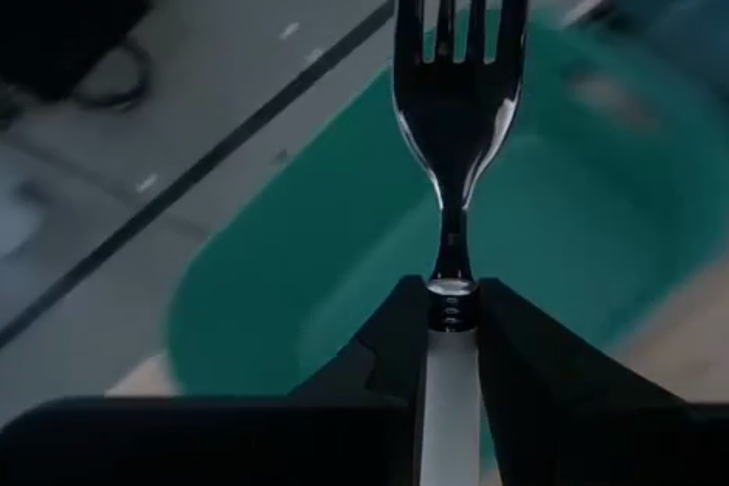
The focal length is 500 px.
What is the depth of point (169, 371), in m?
0.255
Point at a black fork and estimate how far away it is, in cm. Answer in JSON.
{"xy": [458, 95], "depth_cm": 10.5}
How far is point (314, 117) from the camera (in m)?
1.534
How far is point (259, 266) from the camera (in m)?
0.302
